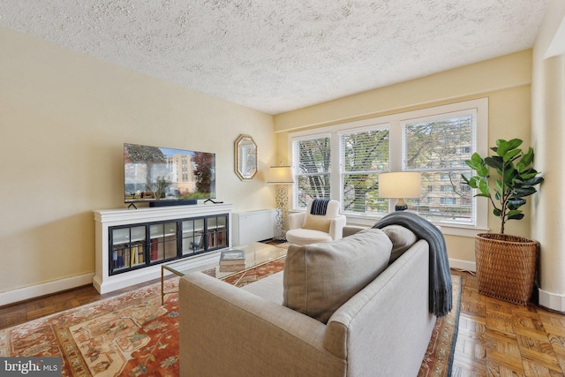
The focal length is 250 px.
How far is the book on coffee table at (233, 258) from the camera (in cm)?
210.2
